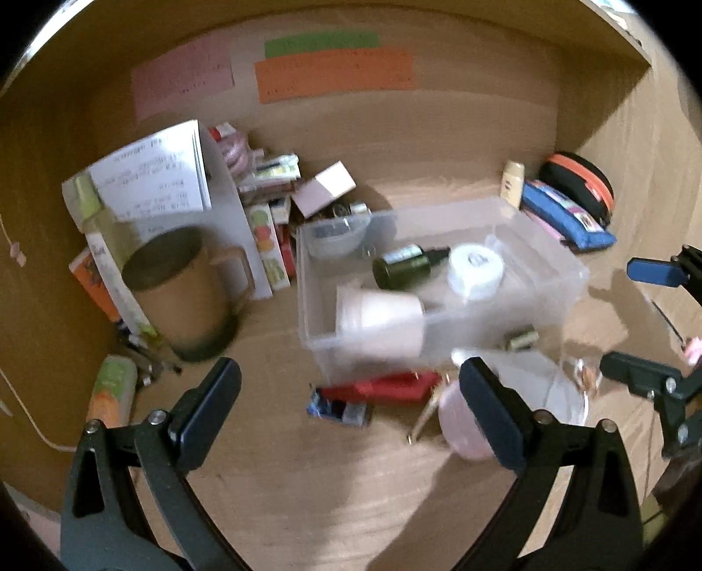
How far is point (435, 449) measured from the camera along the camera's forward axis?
0.164m

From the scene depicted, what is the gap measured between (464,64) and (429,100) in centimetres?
9.0

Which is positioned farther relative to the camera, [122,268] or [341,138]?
[341,138]

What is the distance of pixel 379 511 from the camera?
133mm

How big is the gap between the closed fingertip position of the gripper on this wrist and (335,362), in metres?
0.061

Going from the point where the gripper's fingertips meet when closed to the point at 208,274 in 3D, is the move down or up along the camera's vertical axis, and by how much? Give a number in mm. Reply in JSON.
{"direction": "up", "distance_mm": 43}

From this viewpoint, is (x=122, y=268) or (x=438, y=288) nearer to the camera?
(x=122, y=268)

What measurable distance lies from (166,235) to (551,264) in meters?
0.398

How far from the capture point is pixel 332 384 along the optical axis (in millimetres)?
210

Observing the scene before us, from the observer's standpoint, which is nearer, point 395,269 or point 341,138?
point 395,269

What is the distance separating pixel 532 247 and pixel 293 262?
279mm

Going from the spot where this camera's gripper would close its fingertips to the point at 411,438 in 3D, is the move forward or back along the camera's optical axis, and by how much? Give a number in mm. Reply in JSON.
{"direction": "forward", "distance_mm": 38}

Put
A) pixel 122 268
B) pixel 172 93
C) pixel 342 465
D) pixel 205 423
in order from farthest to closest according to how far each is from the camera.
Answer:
pixel 172 93
pixel 122 268
pixel 342 465
pixel 205 423

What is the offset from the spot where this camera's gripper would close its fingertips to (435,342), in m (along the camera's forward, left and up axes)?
(0.065, -0.064, -0.009)

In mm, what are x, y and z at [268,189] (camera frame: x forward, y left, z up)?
(248, 81, 94)

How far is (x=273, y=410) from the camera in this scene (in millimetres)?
203

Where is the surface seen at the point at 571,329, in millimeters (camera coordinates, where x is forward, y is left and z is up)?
(221, -243, -50)

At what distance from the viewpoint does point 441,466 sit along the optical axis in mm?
153

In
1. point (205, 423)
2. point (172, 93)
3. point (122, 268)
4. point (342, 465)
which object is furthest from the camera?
point (172, 93)

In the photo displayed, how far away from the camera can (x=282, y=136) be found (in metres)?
0.310

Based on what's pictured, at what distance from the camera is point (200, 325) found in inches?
8.61

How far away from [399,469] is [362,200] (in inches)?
13.66

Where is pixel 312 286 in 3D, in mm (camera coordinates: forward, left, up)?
(234, 34, -2)

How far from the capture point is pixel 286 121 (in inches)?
11.76

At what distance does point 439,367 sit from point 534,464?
0.177m

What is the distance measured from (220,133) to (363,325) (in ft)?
0.843

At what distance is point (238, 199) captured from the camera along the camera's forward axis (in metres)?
0.229
